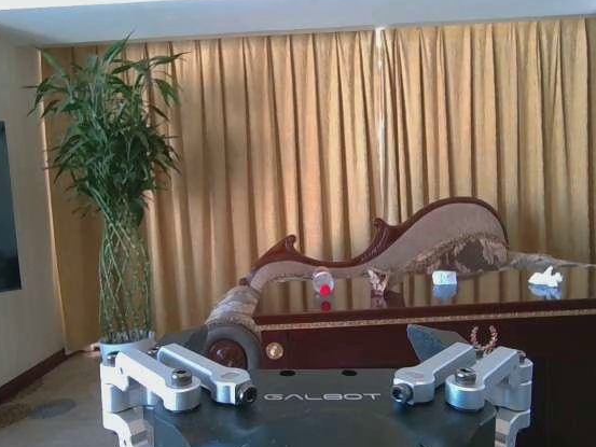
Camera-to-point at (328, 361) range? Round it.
1.1 m
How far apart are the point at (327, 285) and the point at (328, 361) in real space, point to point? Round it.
0.2 m
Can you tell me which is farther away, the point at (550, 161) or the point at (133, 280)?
the point at (550, 161)
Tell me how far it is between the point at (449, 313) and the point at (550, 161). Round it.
2.8 m
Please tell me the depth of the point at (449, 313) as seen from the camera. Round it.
1.1 m
